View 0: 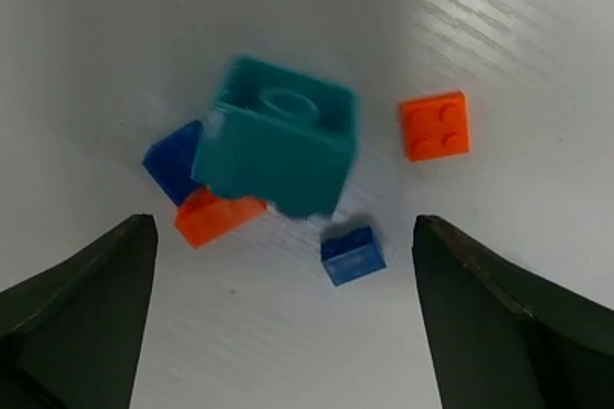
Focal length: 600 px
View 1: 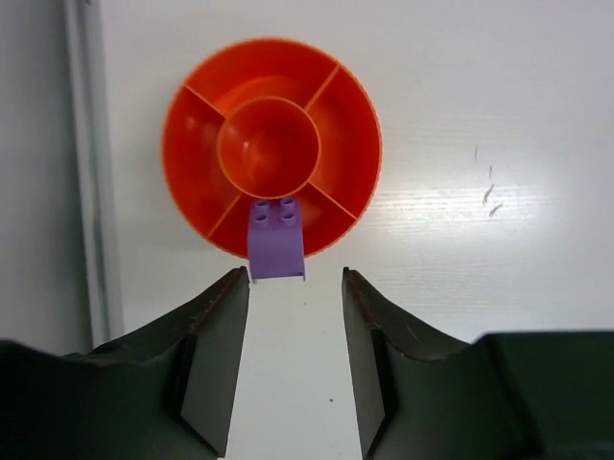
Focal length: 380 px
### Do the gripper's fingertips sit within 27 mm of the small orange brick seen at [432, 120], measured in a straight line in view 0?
No

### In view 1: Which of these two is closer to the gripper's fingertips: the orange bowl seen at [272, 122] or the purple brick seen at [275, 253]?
The purple brick

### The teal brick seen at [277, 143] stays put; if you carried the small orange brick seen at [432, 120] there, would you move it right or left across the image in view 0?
Left

